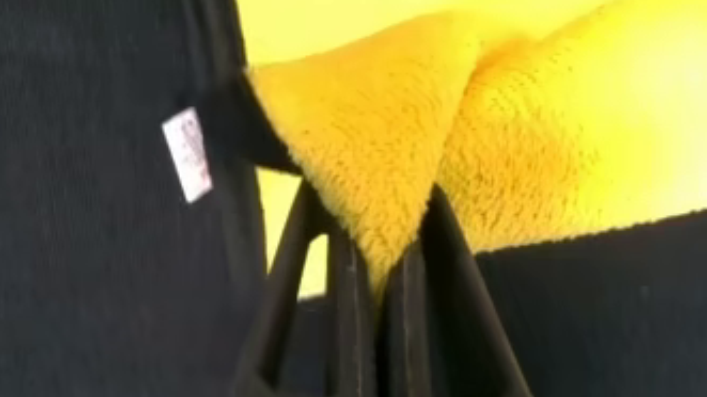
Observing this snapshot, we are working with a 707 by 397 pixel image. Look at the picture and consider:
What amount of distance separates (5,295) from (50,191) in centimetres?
3.4

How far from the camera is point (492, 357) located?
9.7 centimetres

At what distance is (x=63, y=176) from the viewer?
0.19m

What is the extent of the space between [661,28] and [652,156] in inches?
1.49

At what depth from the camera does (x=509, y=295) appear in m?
0.23

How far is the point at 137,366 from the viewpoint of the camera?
201 mm

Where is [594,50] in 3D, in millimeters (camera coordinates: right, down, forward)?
(68, -42, 208)

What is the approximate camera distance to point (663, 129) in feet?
0.67

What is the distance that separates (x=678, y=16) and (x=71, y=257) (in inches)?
7.44

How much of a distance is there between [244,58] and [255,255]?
57mm

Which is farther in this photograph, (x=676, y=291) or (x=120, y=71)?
(x=676, y=291)

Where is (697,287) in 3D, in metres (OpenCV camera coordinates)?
(0.115, 0.030, 0.241)

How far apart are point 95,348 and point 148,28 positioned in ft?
0.31

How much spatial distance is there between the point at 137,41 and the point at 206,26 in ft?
0.06

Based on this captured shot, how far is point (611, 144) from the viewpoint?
20.1 cm

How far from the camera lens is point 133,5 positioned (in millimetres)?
186

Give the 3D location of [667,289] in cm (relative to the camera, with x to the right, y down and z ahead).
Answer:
(10.4, 3.1, 23.9)

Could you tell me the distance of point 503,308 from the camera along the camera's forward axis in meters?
0.23

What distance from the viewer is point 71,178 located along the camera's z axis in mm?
189

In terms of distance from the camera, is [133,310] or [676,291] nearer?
[133,310]

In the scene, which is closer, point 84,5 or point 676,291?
point 84,5
